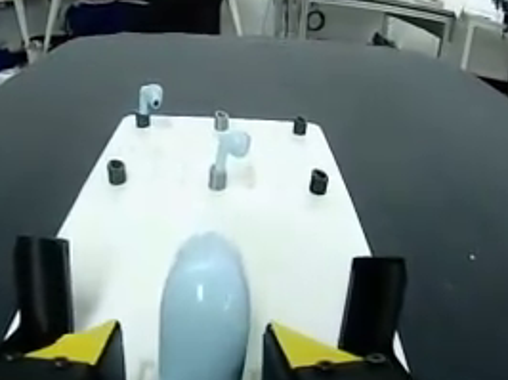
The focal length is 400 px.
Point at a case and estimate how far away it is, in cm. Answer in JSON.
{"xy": [205, 323], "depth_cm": 9.5}
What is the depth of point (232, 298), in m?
0.100
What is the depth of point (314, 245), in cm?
19.5
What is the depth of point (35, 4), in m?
2.667
